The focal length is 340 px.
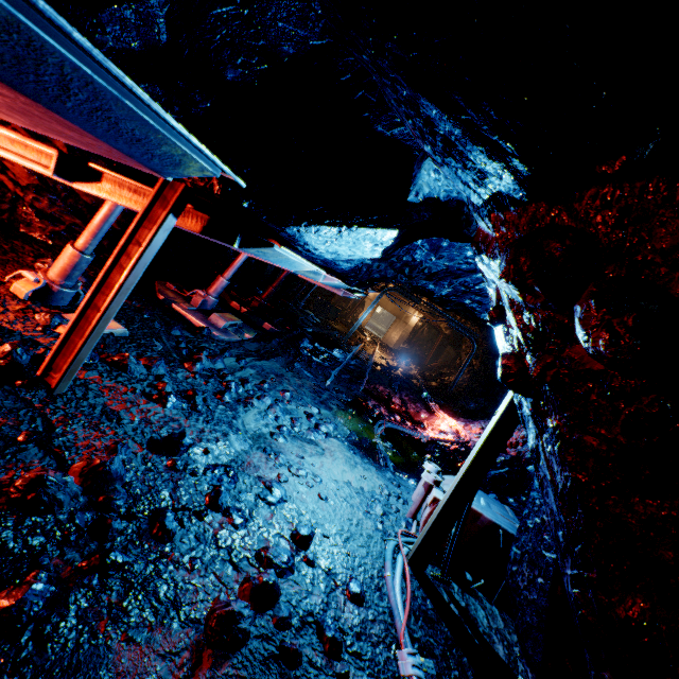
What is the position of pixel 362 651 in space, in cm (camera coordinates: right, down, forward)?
(17, 231, 251)

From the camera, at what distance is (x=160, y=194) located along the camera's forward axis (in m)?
2.52

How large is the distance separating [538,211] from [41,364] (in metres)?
3.73

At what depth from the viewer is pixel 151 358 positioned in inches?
158

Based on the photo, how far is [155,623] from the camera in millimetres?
1950

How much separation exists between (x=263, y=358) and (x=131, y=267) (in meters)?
4.60

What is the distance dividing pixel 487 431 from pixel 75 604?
3449 mm

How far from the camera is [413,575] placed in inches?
143

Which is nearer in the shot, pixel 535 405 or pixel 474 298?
pixel 535 405

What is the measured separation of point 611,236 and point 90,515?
3165 millimetres

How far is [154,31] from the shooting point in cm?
165

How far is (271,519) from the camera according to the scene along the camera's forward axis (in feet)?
10.4

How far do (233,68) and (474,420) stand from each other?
11.3m

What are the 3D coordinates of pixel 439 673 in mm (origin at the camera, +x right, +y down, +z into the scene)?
(811, 2699, 2746)

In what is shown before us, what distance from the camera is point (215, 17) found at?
1633mm

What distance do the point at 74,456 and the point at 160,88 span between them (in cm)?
251

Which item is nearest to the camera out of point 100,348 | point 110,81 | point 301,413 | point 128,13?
point 110,81

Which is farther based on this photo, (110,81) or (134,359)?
(134,359)

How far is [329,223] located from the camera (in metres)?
2.74

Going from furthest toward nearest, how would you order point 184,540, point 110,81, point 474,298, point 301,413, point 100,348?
1. point 474,298
2. point 301,413
3. point 100,348
4. point 184,540
5. point 110,81

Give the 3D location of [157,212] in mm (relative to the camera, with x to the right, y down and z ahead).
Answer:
(-1360, -947, 2537)

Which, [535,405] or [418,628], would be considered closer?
[535,405]

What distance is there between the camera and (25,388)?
2.66 meters
